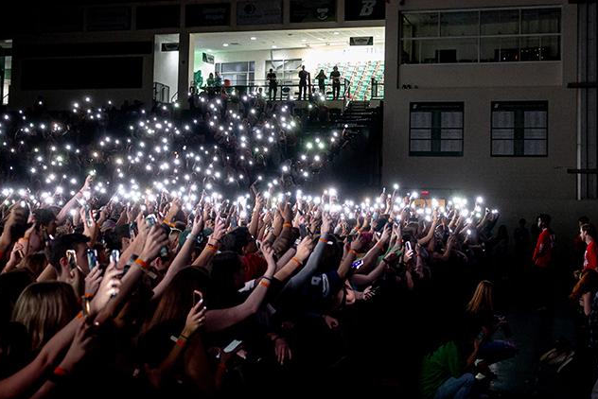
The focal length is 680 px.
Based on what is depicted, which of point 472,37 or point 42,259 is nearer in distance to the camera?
point 42,259

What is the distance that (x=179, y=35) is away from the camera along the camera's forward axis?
2879 centimetres

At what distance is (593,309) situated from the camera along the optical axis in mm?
7977

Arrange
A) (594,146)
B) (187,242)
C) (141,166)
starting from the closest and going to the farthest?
1. (187,242)
2. (141,166)
3. (594,146)

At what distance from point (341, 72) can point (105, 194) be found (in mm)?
18583

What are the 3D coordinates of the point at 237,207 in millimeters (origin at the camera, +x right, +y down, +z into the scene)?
(-857, 108, 9571)

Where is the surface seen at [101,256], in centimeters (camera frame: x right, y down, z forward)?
(-172, 49, 610)

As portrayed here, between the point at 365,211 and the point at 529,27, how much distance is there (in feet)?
44.5

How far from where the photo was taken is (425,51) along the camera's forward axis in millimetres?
23992

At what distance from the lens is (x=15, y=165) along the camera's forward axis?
18.4m

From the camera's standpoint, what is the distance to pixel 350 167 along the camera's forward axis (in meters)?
21.3

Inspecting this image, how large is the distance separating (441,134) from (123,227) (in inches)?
681

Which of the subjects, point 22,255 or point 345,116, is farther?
point 345,116

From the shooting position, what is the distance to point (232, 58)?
32.9m

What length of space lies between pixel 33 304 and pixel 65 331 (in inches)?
16.4

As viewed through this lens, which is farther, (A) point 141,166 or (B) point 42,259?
(A) point 141,166

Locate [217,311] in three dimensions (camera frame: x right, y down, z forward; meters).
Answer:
(-0.47, 0.65, 4.05)

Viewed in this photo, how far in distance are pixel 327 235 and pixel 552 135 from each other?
61.0 feet

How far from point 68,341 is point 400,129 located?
2126 centimetres

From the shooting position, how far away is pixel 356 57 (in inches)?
1243

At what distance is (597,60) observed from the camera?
21.5m

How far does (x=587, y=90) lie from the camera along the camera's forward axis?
70.8 ft

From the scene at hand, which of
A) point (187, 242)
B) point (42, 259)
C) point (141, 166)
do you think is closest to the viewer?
point (187, 242)
